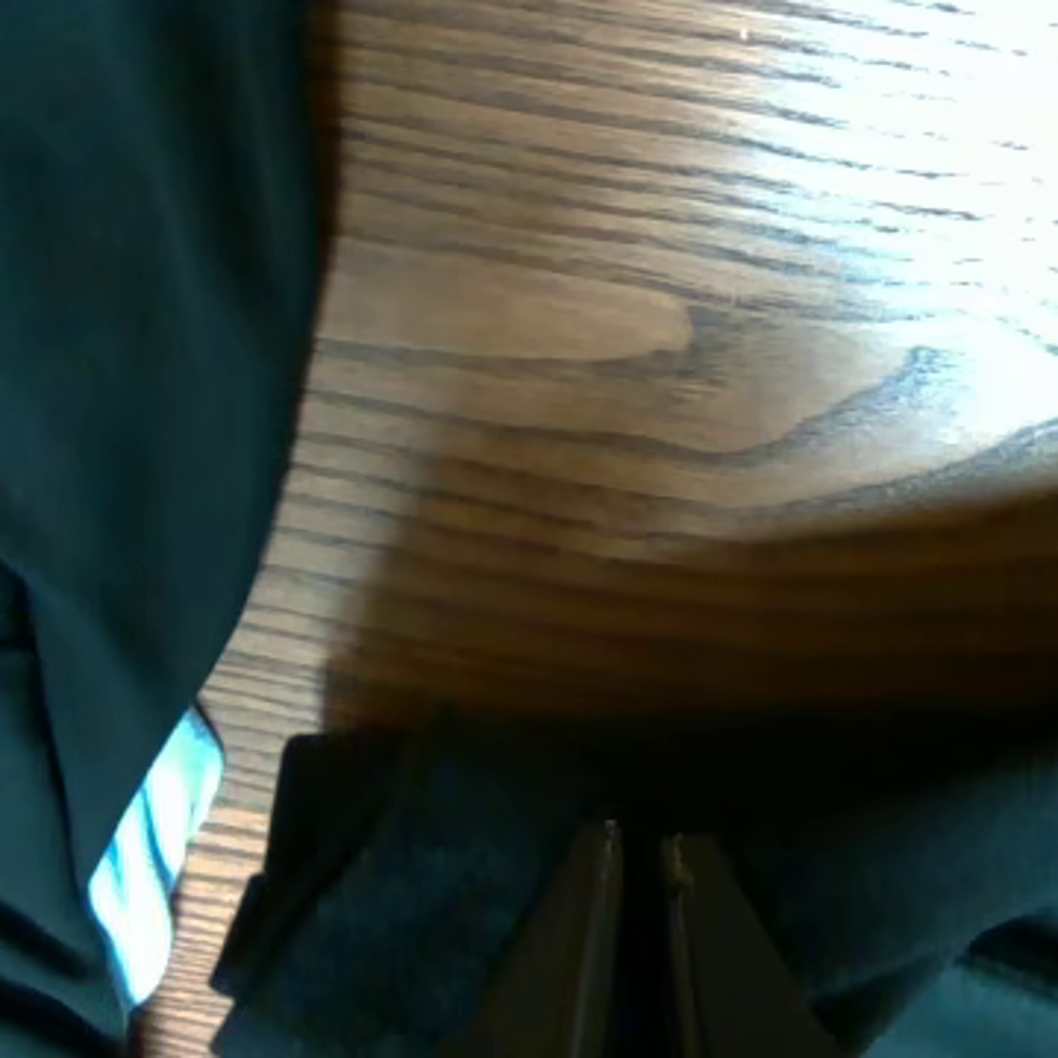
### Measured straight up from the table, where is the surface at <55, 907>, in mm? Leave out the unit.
23

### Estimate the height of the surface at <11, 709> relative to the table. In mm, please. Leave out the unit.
26

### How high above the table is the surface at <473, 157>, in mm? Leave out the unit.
0

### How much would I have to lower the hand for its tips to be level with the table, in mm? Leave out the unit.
80

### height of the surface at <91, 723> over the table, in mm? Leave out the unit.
21

